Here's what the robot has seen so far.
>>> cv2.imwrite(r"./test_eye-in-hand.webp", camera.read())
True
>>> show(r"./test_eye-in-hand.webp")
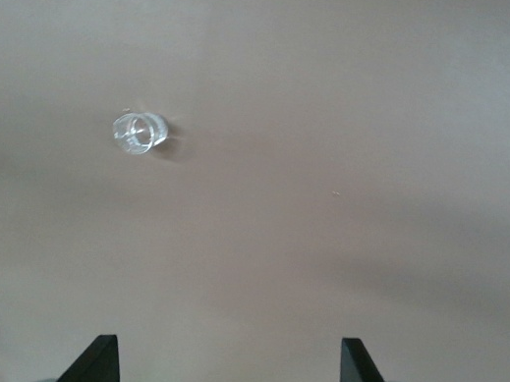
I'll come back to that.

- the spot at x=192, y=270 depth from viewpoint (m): 0.565
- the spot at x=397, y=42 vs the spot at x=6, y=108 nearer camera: spot at x=397, y=42
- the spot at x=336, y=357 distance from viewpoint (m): 0.579
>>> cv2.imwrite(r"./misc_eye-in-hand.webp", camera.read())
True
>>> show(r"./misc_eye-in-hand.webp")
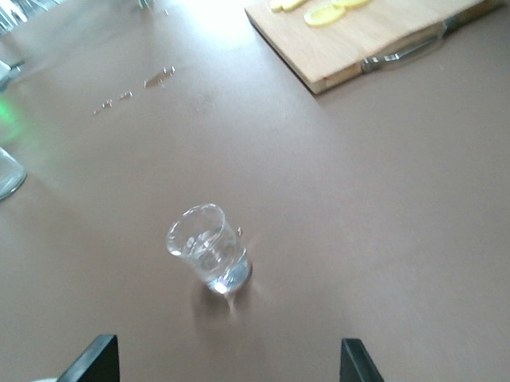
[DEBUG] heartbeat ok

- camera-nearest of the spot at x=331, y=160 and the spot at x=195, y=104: spot at x=331, y=160
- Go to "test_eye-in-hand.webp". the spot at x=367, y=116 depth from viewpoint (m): 0.484
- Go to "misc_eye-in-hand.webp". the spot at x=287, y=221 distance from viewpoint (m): 0.336
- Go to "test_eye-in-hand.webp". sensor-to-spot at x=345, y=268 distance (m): 0.540
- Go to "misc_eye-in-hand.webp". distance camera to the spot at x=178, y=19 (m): 0.833
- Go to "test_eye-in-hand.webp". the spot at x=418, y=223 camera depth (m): 0.512
